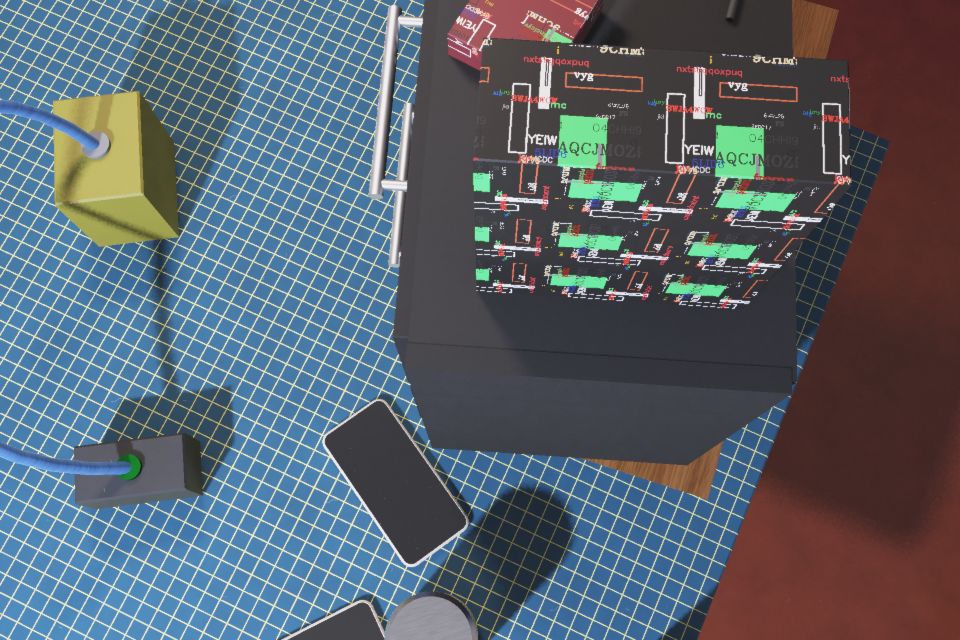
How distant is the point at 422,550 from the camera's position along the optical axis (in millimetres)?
931

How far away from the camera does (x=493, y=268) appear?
604 mm

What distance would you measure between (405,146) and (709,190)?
0.513 meters

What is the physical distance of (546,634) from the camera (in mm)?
919

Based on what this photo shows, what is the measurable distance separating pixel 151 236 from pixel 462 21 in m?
0.473

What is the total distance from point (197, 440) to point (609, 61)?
2.058 feet

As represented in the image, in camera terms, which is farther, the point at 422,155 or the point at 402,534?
the point at 402,534

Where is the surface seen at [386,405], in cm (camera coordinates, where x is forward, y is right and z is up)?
(96.6, -8.8, -8.1)

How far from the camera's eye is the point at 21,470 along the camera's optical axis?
0.960m

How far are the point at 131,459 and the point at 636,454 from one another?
44.6 cm

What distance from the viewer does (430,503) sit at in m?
0.942

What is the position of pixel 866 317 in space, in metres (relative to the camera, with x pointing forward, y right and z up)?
(1.881, 0.708, 0.005)

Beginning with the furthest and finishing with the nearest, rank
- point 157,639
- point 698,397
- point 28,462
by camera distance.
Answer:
point 157,639
point 28,462
point 698,397

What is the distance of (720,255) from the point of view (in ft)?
1.816

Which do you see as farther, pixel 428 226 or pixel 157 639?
pixel 157 639

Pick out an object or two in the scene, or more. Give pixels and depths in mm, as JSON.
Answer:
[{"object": "box", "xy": [651, 169], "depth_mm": 456}]

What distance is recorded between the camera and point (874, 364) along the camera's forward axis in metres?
1.857

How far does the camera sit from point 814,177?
454mm
